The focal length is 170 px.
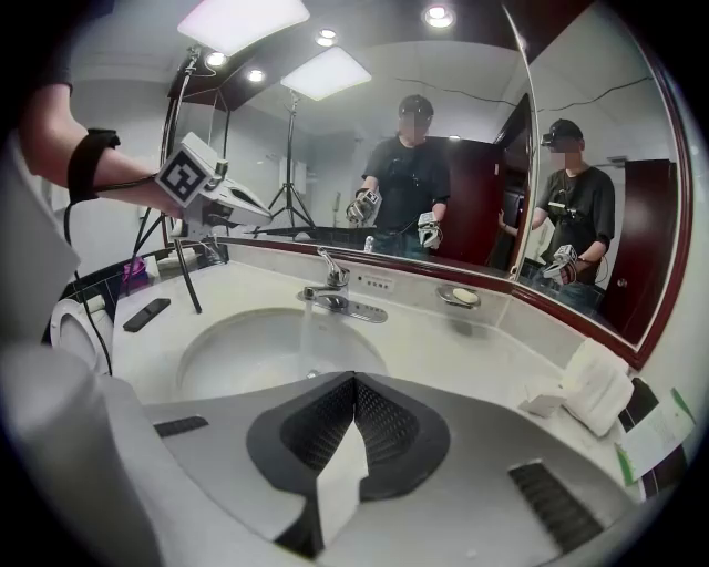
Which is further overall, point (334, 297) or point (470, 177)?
point (470, 177)

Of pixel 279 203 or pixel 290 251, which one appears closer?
pixel 290 251

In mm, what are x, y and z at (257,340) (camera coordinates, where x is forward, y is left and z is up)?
(409, 270, -147)

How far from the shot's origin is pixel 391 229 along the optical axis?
1027 millimetres

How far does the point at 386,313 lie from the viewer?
0.429 m

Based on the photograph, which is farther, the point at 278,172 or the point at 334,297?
the point at 278,172

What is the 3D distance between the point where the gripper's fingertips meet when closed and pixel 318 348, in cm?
37.3

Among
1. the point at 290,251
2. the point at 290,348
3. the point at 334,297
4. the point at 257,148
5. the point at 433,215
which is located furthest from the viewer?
the point at 257,148

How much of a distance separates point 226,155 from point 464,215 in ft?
6.976

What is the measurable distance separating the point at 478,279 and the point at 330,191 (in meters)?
1.972

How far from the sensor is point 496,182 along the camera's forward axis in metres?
1.117

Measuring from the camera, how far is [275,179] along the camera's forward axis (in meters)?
1.403

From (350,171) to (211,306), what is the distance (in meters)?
1.955

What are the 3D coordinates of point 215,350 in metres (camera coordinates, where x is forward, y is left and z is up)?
(0.314, 0.334, -0.151)

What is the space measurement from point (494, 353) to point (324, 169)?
2.261 meters

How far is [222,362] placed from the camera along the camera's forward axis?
1.040 feet

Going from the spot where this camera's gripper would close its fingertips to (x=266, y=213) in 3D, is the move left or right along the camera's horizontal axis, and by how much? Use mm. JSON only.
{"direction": "left", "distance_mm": 150}

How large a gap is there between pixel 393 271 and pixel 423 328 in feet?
0.549

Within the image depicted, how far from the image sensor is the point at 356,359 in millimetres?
372

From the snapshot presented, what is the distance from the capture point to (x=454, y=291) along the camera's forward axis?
0.360m

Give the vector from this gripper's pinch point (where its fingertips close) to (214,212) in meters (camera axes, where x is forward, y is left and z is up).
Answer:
(0.083, 0.201, 0.163)

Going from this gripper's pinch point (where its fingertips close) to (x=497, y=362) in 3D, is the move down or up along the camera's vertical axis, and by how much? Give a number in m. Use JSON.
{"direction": "down", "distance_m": 0.103}

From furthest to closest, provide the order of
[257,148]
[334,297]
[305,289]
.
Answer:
[257,148], [334,297], [305,289]

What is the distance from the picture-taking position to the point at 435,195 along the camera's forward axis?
2.828 feet

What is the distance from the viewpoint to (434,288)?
0.416 metres

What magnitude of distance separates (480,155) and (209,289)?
2.133 meters

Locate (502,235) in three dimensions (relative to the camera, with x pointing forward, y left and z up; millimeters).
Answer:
(1266, -1406, 498)
